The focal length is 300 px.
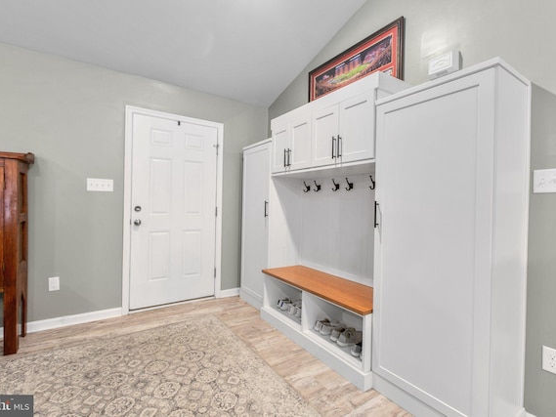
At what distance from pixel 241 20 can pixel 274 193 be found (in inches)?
63.0

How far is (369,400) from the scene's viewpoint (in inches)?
68.4

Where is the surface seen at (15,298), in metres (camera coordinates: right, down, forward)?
(-1.92, 0.66, 2.17)

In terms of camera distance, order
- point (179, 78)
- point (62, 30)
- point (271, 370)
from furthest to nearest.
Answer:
point (179, 78) → point (62, 30) → point (271, 370)

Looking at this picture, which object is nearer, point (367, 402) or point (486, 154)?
point (486, 154)

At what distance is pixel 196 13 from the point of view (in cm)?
250

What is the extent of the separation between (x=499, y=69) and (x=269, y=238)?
2.22 m

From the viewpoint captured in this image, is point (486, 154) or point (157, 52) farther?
point (157, 52)

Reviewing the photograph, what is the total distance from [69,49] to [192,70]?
1.05 m

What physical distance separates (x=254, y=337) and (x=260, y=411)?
0.92 metres

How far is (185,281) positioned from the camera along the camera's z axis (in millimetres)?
3344

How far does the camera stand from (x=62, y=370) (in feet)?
6.48

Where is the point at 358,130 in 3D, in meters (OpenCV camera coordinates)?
(0.55, -0.53, 2.01)

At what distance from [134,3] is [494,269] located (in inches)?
118

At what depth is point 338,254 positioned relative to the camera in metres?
2.71

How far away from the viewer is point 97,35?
100 inches

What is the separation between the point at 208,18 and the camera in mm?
2558

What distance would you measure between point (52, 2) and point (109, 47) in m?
0.48

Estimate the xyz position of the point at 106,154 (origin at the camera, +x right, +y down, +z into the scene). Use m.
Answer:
(-1.67, -0.52, 2.89)

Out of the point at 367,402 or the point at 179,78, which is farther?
the point at 179,78

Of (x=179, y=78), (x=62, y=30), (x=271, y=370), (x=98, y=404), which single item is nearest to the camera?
(x=98, y=404)

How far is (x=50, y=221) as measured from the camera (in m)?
2.65

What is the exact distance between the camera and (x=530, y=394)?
5.08 ft
